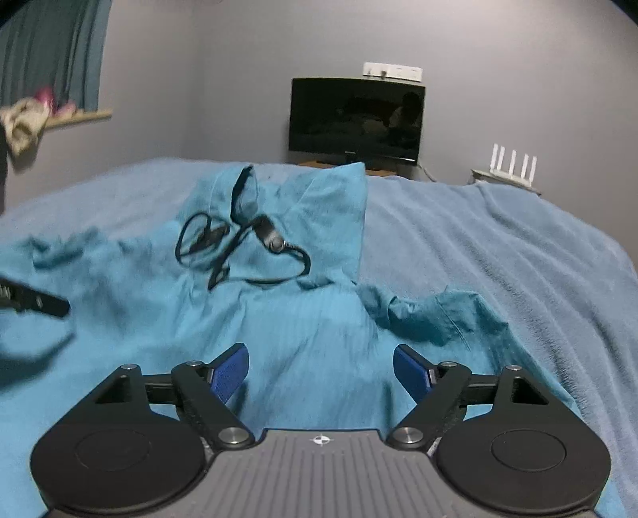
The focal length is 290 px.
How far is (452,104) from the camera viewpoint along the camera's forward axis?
1.504 metres

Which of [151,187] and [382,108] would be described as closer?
[151,187]

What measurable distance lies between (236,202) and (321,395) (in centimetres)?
32.9

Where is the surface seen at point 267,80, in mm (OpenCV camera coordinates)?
(-394, -1467, 1817)

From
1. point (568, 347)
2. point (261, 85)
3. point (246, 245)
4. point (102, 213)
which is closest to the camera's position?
point (568, 347)

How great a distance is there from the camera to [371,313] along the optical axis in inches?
10.19

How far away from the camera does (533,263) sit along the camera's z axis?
393mm

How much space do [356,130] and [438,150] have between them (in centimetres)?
53.2

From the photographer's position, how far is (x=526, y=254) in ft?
1.375

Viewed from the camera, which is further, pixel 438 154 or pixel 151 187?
pixel 438 154

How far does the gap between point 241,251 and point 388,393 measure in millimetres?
246

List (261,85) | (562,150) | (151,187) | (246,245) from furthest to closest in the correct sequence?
(261,85) > (562,150) > (151,187) > (246,245)

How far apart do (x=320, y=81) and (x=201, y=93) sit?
3.779 ft

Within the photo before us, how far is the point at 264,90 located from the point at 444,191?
5.789ft

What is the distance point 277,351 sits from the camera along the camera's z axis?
22.6 cm

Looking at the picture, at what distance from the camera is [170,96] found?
2101 mm

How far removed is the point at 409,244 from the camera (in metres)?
0.447

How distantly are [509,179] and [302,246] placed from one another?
1.675 metres

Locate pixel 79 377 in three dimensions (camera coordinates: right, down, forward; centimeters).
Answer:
(-19.2, 7.6, 17.2)

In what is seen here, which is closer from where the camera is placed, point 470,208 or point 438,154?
point 470,208

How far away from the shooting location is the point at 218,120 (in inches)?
81.23

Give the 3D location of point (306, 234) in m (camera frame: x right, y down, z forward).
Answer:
(-0.019, -0.057, 0.371)

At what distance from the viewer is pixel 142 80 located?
1783 mm
